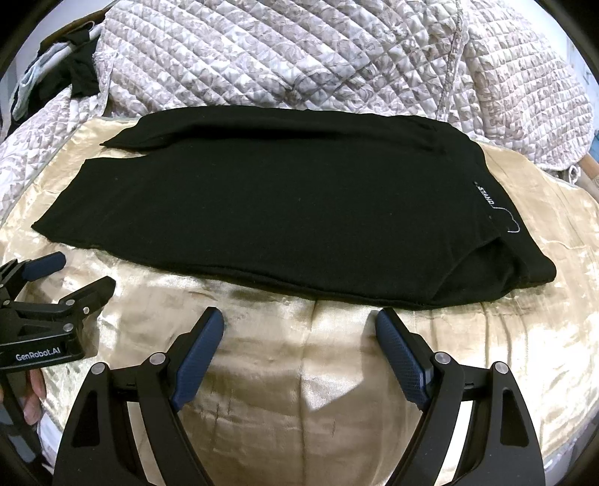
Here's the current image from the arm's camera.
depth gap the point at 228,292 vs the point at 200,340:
3.9 centimeters
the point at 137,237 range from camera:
13.7 centimeters
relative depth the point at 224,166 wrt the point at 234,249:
6.7 centimeters
